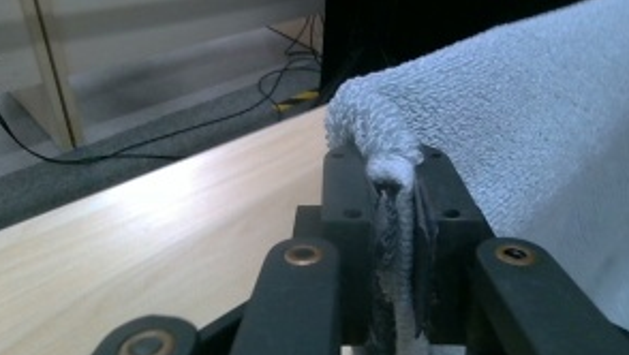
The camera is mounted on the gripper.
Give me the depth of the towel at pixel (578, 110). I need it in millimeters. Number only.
171
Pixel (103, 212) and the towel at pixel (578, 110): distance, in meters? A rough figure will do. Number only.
0.36
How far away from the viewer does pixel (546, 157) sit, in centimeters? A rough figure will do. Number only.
16
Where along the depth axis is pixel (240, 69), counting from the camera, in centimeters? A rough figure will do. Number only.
199
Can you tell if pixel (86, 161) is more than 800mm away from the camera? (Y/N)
Y
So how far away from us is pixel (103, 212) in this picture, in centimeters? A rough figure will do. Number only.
39
